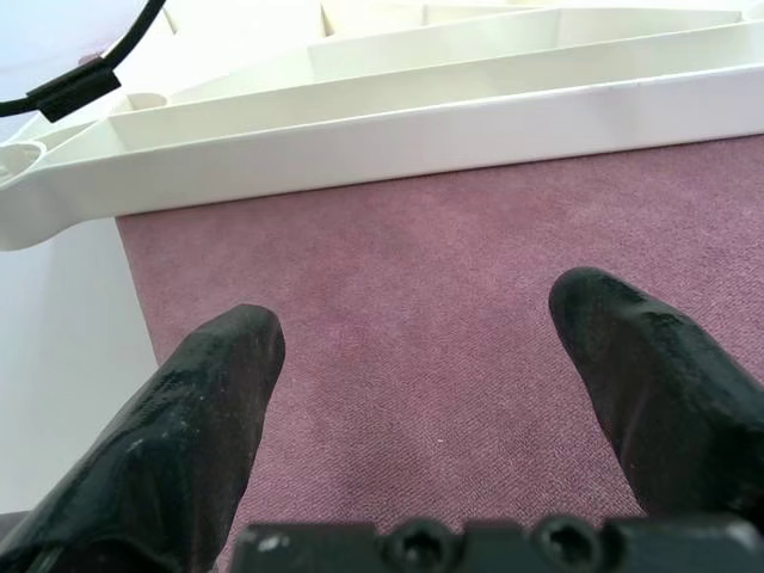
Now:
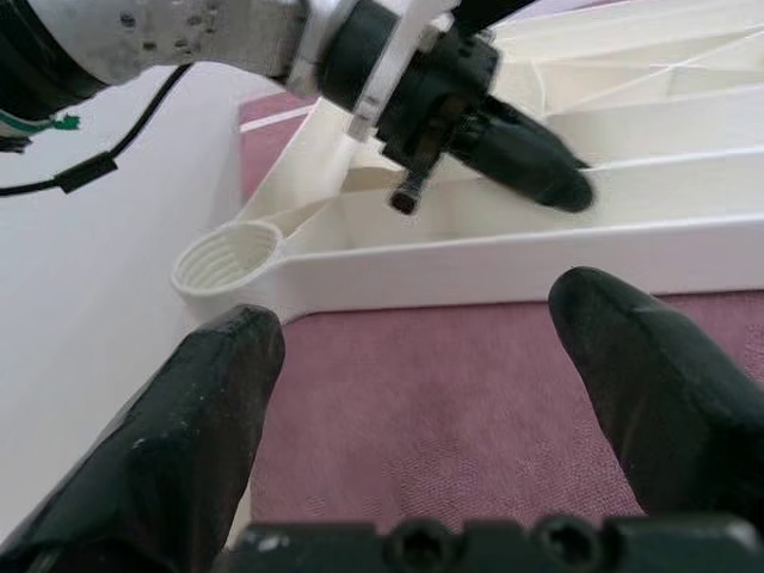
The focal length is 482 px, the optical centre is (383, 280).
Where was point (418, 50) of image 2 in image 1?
out of view
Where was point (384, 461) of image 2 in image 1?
hidden
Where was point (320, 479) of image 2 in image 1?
hidden
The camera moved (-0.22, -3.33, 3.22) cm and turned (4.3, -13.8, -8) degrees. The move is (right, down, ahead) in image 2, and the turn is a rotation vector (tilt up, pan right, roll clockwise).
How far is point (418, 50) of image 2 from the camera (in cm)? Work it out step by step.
Match in image 1: out of view, so can't triangulate
Depth by eye ≈ 18.5 cm
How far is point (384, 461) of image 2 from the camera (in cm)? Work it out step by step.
Match in image 1: hidden, so can't triangulate
Depth by eye ≈ 17.2 cm
